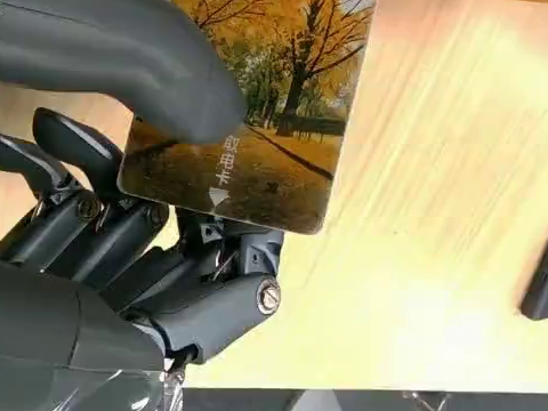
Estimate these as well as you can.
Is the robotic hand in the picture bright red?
No, it is dark grey.
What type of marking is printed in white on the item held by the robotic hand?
Chinese characters and an arrow
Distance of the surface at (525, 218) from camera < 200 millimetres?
no
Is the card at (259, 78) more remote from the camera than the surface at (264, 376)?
no
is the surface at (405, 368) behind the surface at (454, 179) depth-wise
yes
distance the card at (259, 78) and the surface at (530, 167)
Around 293 millimetres.
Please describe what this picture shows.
A dark grey robotic hand holds a card printed with an autumn tree scene above a light wooden surface.
